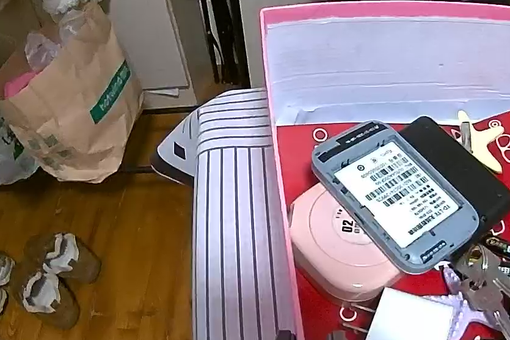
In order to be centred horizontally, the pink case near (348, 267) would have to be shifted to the left.
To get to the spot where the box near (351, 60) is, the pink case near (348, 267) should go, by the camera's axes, 0.01 metres right, 0.14 metres up and 0.05 metres forward.
